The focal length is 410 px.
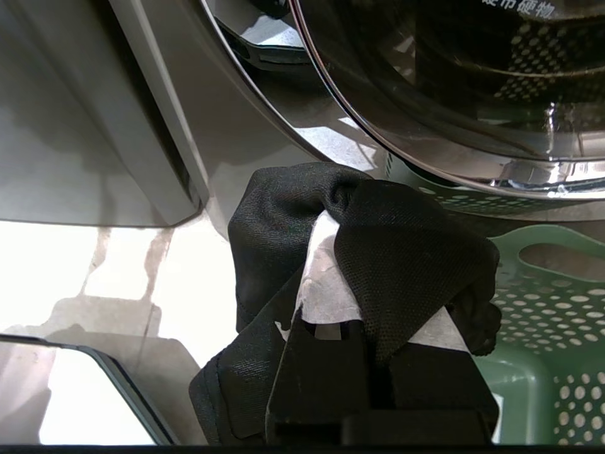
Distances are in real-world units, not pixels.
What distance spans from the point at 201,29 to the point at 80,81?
7.11 inches

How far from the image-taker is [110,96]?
1.359 ft

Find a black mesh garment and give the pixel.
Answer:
(404, 251)

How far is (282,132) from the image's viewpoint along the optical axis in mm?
359

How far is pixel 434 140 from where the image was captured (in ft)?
1.119

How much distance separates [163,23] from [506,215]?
0.337 m

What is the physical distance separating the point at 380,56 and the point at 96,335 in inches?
23.80

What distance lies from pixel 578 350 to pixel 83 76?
69.5 centimetres

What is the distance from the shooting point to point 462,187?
0.373 m

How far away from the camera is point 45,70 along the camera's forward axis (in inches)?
14.73

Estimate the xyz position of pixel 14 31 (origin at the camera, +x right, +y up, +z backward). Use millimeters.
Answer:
(-227, 154, -335)

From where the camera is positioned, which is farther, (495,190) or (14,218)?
(14,218)

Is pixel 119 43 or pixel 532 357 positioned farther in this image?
pixel 532 357

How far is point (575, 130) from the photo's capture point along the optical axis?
1.014ft

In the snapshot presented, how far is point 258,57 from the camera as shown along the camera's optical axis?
27.9cm

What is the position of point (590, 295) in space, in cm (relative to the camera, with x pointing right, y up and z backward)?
(32.3, -7.6, -44.1)

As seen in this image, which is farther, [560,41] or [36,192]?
[36,192]

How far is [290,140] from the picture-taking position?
368 millimetres
